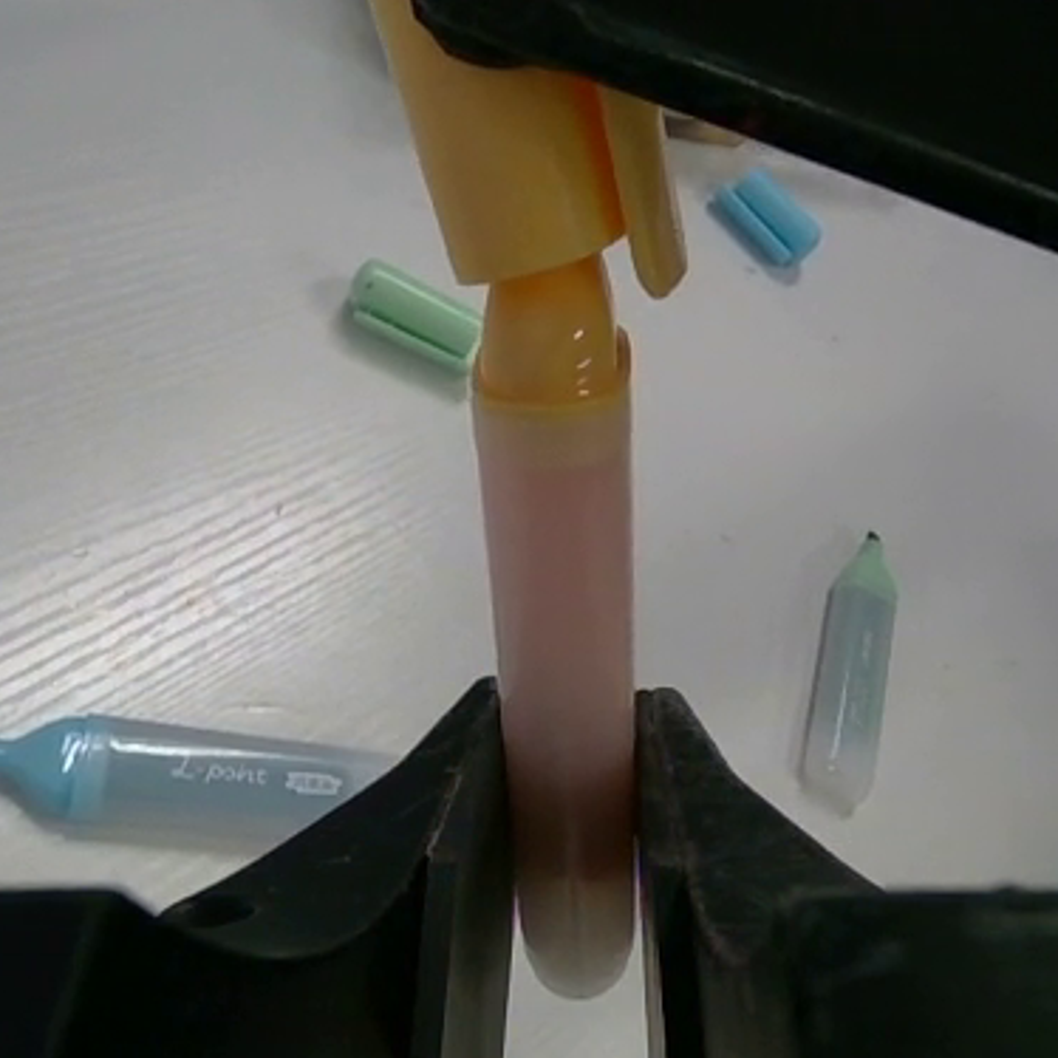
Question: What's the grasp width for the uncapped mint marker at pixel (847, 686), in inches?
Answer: About 0.9 in across.

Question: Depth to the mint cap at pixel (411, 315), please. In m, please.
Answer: 0.332 m.

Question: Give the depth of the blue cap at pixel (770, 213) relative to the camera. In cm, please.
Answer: 44.2 cm.

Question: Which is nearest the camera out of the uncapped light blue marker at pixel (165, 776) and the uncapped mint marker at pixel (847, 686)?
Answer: The uncapped light blue marker is closer to the camera.

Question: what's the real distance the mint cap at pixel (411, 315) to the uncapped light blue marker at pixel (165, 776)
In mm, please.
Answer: 155 mm or so.

